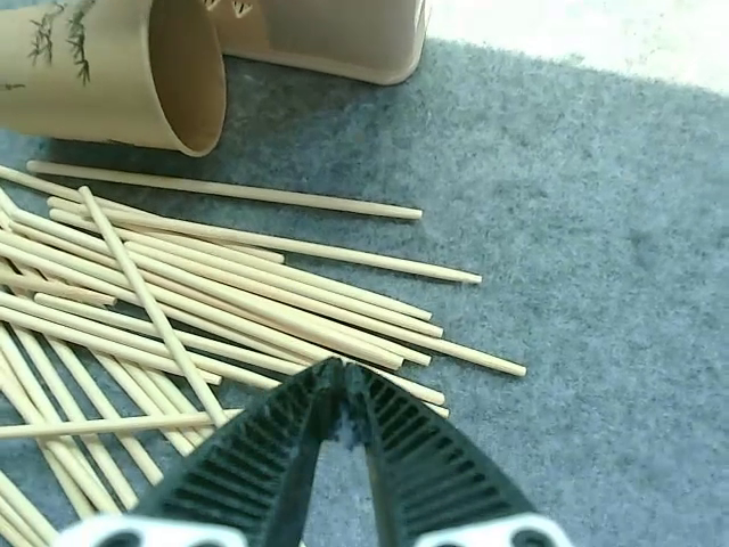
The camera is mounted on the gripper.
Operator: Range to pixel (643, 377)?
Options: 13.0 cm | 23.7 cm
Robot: 23.7 cm
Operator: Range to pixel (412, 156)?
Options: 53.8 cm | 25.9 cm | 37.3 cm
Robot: 25.9 cm
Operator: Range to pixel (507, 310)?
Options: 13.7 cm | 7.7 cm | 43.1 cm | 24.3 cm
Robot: 24.3 cm
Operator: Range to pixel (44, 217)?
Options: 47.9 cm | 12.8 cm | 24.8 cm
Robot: 24.8 cm
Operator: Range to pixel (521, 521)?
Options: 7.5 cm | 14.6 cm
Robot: 7.5 cm
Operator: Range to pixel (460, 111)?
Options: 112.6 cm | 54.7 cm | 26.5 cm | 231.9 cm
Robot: 26.5 cm
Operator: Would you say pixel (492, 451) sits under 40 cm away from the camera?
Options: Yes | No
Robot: Yes
